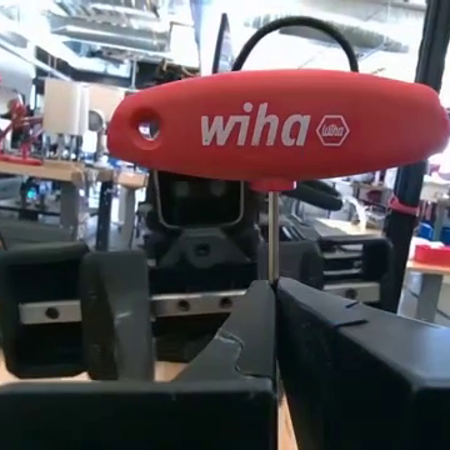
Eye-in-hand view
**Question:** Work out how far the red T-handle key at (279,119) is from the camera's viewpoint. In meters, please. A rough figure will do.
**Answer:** 0.09 meters

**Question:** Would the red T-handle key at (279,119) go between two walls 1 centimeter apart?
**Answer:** no

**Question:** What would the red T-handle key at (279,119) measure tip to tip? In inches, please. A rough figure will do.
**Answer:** 3 inches

